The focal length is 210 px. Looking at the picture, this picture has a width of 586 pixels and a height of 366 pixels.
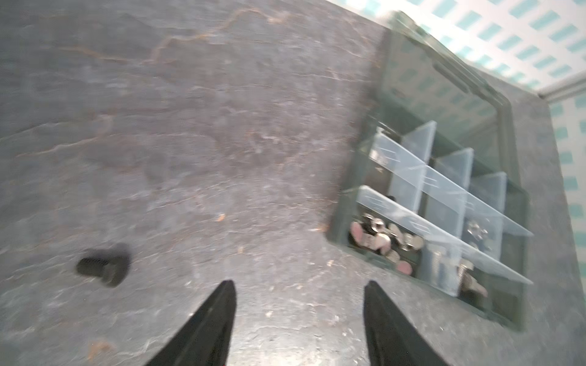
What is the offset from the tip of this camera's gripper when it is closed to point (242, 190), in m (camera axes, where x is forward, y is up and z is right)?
(0.144, 0.037, -0.063)

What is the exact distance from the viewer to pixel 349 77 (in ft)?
1.040

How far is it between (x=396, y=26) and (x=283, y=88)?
241 millimetres

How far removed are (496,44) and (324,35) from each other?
38.7 centimetres

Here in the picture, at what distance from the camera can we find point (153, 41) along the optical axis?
9.24 inches

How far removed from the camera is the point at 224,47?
26.0 cm

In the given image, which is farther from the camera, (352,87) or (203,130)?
(352,87)

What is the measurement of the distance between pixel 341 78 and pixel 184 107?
0.220m

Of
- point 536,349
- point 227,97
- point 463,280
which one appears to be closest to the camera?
point 227,97

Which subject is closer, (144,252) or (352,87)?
(144,252)

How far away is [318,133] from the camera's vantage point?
0.926 ft

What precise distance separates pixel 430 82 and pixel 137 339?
0.521 m

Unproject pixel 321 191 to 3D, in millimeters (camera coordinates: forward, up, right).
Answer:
(269, -17, 32)

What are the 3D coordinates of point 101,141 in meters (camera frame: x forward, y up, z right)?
(0.203, 0.033, -0.195)

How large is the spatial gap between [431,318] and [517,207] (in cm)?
22.3

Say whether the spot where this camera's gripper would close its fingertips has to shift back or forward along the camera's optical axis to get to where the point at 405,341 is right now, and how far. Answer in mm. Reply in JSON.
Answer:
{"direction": "back", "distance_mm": 36}

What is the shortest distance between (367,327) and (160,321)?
205 millimetres

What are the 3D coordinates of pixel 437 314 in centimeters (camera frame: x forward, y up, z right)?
(29.4, -18.5, 20.2)

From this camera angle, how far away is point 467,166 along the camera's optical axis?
0.282 m

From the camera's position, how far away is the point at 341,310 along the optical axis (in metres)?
0.250

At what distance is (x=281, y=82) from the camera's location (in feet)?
0.912

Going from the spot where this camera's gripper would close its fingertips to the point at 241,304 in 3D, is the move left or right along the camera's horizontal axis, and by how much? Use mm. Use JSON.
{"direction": "left", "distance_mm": 58}

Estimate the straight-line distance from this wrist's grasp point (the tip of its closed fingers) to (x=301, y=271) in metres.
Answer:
0.158

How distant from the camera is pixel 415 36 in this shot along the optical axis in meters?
0.373

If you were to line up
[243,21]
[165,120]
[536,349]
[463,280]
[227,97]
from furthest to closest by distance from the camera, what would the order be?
[536,349] → [463,280] → [243,21] → [227,97] → [165,120]

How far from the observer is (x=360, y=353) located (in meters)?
0.249
